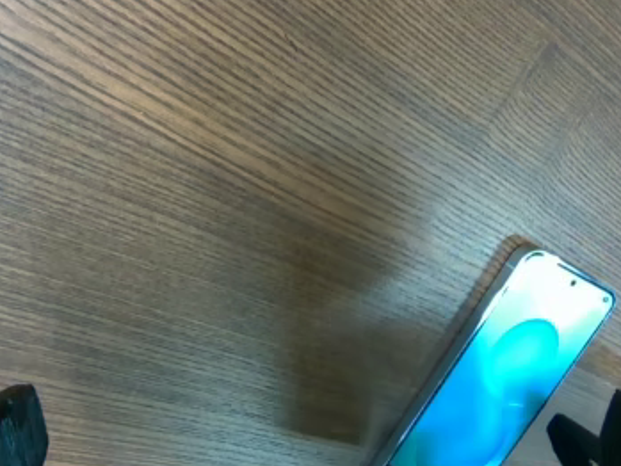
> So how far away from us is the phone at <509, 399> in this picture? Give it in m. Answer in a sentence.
In camera coordinates, the phone at <509, 399> has a depth of 0.273 m.
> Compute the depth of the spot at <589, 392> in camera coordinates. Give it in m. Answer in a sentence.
Measured from the camera, the spot at <589, 392> is 0.305 m away.
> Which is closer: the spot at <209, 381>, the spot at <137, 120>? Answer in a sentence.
Between the spot at <209, 381> and the spot at <137, 120>, the one that comes first in depth is the spot at <137, 120>.
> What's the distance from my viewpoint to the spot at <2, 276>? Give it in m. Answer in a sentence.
In this image, the depth of the spot at <2, 276> is roughly 0.176 m.
